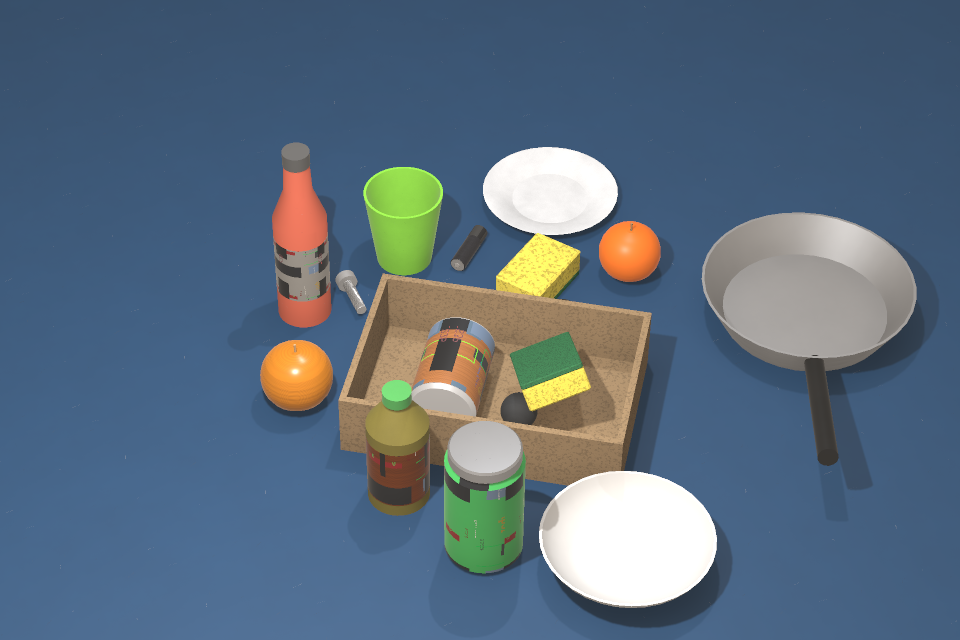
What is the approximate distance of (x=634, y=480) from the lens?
7.737 feet

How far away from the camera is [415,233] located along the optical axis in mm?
2573

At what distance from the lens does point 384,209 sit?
2.635 metres

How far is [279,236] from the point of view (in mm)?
2480

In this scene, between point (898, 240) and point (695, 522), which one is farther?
point (898, 240)

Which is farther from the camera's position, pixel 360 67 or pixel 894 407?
pixel 360 67

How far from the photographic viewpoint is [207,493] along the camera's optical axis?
2382mm

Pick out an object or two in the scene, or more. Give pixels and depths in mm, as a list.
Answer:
- battery (469,248): 2636 mm
- jar (484,497): 2221 mm

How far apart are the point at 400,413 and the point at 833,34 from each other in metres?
0.988

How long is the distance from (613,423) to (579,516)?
0.149 metres

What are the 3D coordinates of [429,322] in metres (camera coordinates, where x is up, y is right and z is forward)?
(-0.003, -0.056, 2.546)

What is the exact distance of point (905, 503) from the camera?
2.381m

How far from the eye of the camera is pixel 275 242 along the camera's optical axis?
2496 mm

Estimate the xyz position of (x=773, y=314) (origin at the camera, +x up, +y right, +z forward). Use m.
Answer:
(0.006, 0.332, 2.580)

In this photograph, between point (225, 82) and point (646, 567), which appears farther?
point (225, 82)

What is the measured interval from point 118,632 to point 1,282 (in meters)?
0.540

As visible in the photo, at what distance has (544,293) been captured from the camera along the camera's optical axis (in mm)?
2561

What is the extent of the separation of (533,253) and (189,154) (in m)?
0.469
